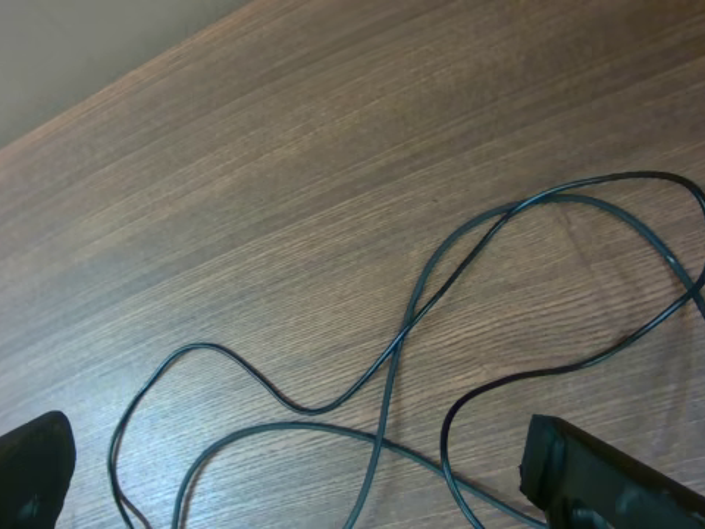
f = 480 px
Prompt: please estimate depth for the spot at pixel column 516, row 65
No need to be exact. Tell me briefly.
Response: Somewhere near 34 cm.

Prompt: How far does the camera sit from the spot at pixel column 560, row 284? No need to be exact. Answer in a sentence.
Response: The depth is 29 cm.

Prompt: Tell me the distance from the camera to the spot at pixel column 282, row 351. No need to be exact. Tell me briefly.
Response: 32 cm.

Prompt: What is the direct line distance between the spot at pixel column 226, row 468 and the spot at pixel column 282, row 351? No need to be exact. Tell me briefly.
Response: About 8 cm.

